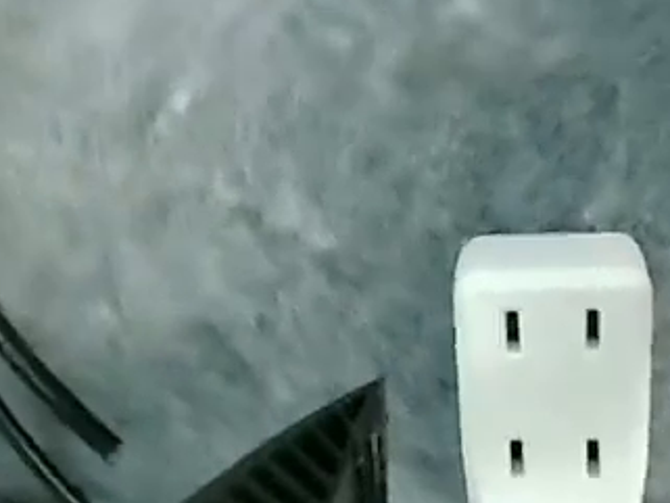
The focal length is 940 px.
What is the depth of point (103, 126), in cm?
15.6
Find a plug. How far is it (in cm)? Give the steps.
Position in the image: (552, 309)
Opposite edges: (458, 398), (650, 398)
Apparent size = 650 - 458 = 192 px
Real size ≈ 2.9 cm
Depth = focal length * real size / apparent size = 940 * 2.9 / 192 = 14.2 cm
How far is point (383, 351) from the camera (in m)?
0.16
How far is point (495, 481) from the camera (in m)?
0.15
